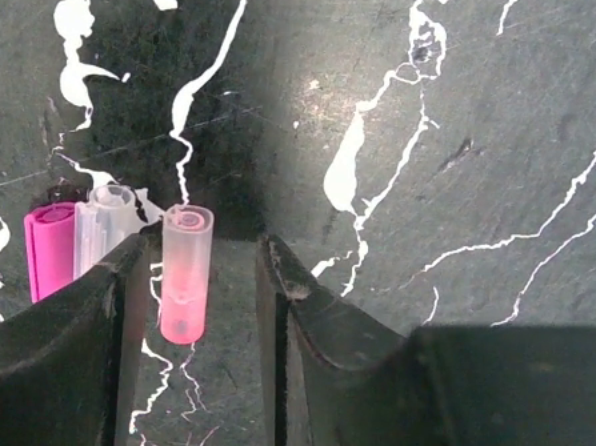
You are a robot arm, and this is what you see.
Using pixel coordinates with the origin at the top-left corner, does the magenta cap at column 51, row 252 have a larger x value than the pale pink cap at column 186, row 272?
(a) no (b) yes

(a)

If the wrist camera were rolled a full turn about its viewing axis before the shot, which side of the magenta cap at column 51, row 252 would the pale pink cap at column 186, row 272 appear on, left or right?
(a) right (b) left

(a)

